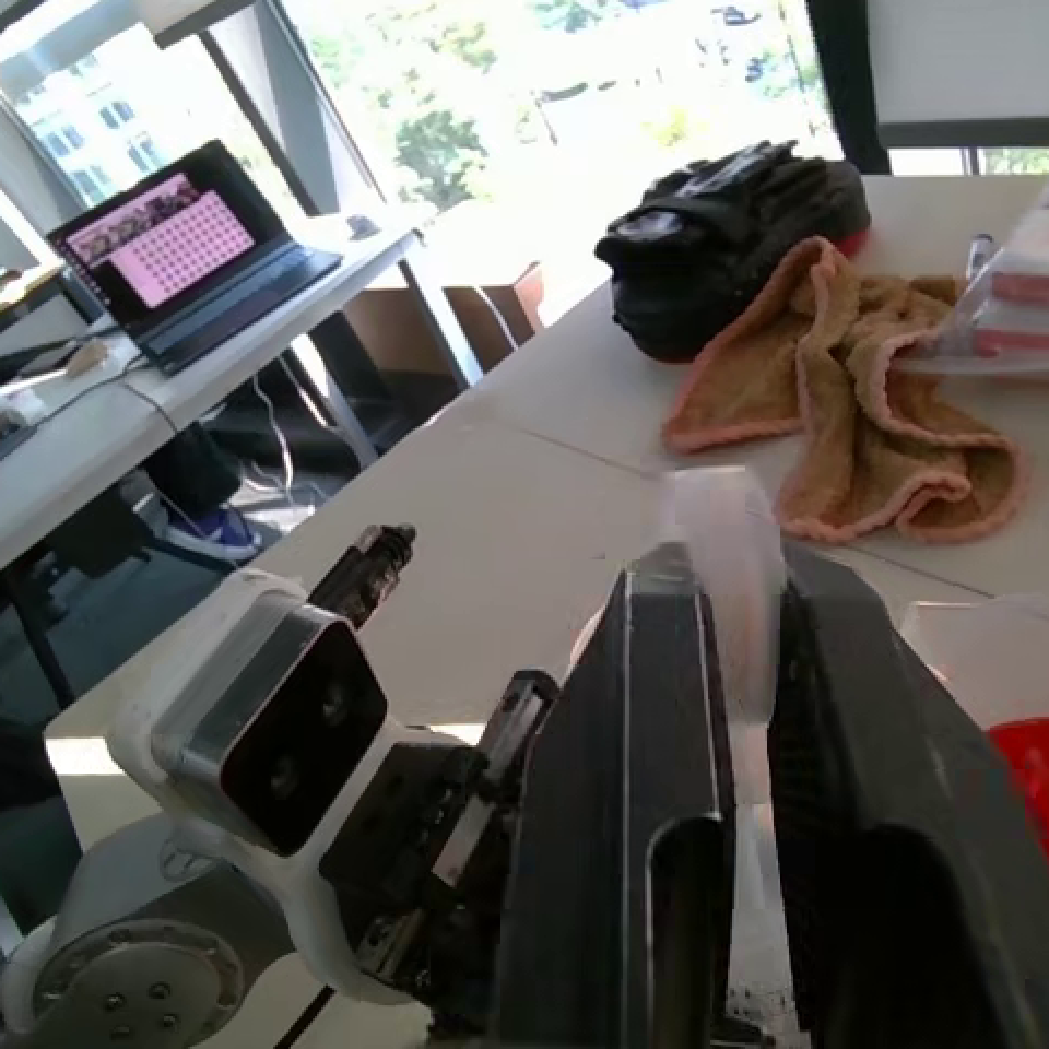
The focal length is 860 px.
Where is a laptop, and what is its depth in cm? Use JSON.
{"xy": [191, 256], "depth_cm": 141.1}
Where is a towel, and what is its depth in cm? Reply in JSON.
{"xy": [894, 457], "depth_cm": 45.0}
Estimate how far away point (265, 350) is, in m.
1.276
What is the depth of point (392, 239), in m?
1.380
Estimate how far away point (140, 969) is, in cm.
23.6
